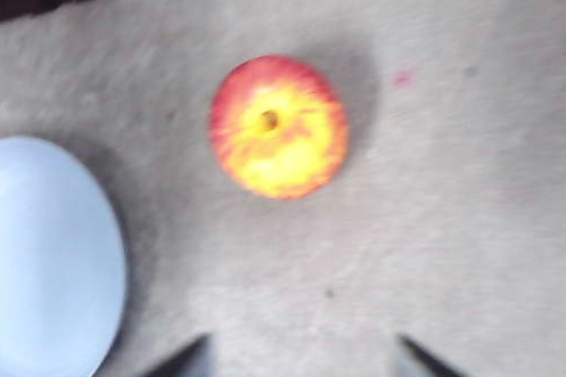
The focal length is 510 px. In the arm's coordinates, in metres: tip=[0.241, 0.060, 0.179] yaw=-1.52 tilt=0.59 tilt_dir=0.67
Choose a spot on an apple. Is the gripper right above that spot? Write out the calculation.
Apple: at (278, 125)
Going straight down, the gripper lands at: (413, 320)
Gap right in the picture ≈ -0.056 m
Gap up in the picture ≈ 0.099 m
Picture right, in the arm's axes = (cos(yaw), sin(yaw)) = (cos(-1.52), sin(-1.52)) = (0.051, -0.999)
Picture up, in the arm's axes = (-sin(yaw), cos(yaw)) = (0.999, 0.051)
Move = gap right * picture right + gap up * picture up = -0.056 * (0.051, -0.999) + 0.099 * (0.999, 0.051) = (0.096, 0.061) m
Goal = tip + move = (0.241, 0.060) + (0.096, 0.061) = (0.337, 0.121) m
Length of the move = sqrt(0.096^2 + 0.061^2) = 0.114 m
Lined up (within 0.02 m)? 0.114 >= 0.02, so no
